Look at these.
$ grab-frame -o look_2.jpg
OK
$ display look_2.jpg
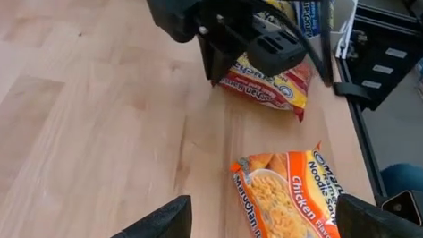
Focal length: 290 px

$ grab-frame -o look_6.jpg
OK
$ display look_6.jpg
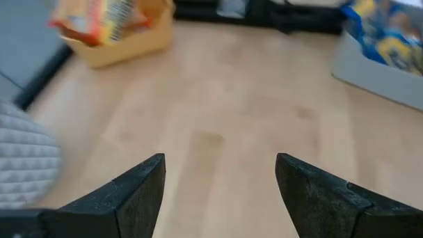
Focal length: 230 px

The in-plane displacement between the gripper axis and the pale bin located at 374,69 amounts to 0.250 metres to the right and 0.022 metres up.
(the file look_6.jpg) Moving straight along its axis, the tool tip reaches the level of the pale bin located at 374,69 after 0.252 metres.
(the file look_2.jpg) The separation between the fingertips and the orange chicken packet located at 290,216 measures 0.163 metres.
